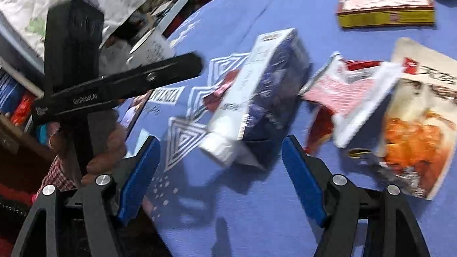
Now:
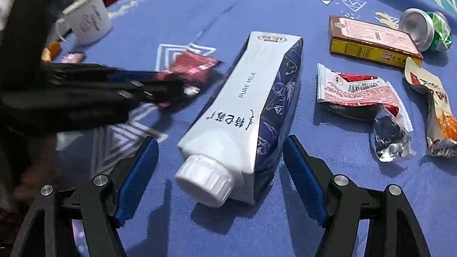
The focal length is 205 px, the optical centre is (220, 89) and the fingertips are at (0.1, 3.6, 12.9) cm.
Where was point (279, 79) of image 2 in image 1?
[268, 70]
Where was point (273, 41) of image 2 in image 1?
[270, 40]
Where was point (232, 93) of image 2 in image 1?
[235, 88]
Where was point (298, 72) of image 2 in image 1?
[294, 59]
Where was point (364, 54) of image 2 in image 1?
[372, 21]
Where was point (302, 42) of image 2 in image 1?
[295, 33]
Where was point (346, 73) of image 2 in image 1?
[353, 61]
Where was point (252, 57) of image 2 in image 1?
[252, 58]
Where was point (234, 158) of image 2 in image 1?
[232, 131]
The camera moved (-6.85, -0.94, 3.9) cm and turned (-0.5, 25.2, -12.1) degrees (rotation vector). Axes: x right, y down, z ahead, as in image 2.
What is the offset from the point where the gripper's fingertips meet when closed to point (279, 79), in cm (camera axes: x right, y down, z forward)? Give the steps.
Match in image 1: (268, 70)
Lens distortion: small
With the camera's turn undone = (268, 70) rotated by (0.5, -25.2, 12.1) degrees = (180, 69)
Parallax in x = 180 - 279 = -99 px
Pixels from centre = 180 - 220 = -40 px
Depth = (focal length * move right - pixels from centre * move ahead) / parallax = (205 * (-6.85) - (-40) * 3.9) / (-99) = (-1404.25 - (-156)) / (-99) = -1248.25 / (-99) = 12.6 cm
Right of the camera = (x - centre x) * depth / focal length = (279 - 220) * 12.6 / 205 = 3.6 cm
Down from the camera = (y - centre y) * depth / focal length = (79 - 89) * 12.6 / 205 = -0.6 cm
From the fingertips = (right, down, depth) - fingertips = (3.6, -0.6, 12.6) - (0.1, 3.6, 12.9) = (3.5, -4.2, -0.3) cm
Between the fingers? no
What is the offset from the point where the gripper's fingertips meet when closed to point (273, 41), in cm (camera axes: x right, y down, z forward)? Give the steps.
Match in image 1: (270, 40)
Lens distortion: small
With the camera's turn undone = (270, 40) rotated by (0.5, -25.2, 12.1) degrees = (188, 41)
Parallax in x = 188 - 273 = -85 px
Pixels from centre = 188 - 220 = -32 px
Depth = (focal length * move right - pixels from centre * move ahead) / parallax = (205 * (-6.85) - (-32) * 3.9) / (-85) = (-1404.25 - (-124.8)) / (-85) = -1279.45 / (-85) = 15.1 cm
Right of the camera ≈ 4.1 cm
Down from the camera ≈ -3.7 cm
From the fingertips = (right, down, depth) - fingertips = (4.1, -3.7, 15.1) - (0.1, 3.6, 12.9) = (4.0, -7.3, 2.2) cm
Between the fingers? no
